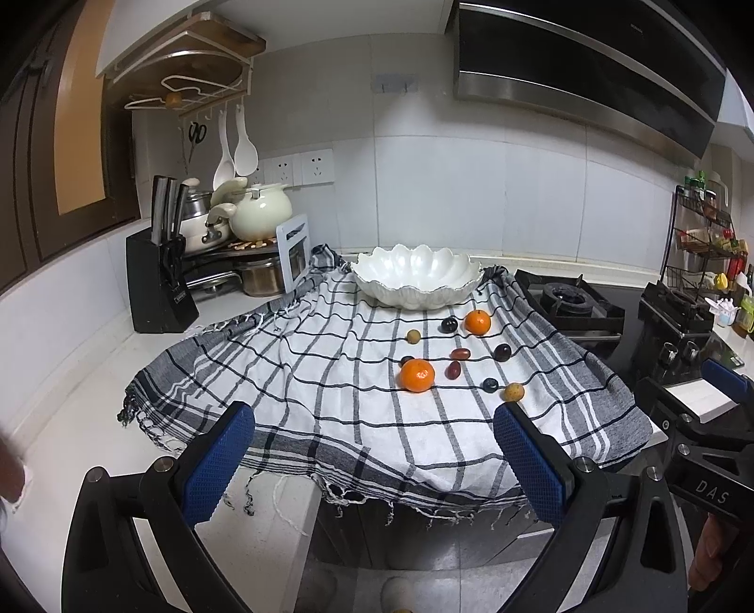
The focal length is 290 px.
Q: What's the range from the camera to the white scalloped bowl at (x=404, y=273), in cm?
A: about 69.7 centimetres
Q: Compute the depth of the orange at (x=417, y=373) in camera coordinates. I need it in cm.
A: about 35.8 centimetres
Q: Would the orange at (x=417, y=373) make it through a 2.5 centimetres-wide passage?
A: no
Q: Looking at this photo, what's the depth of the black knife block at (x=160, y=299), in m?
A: about 0.477 metres
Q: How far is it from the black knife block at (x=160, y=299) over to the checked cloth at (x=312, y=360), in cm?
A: about 36.1 centimetres
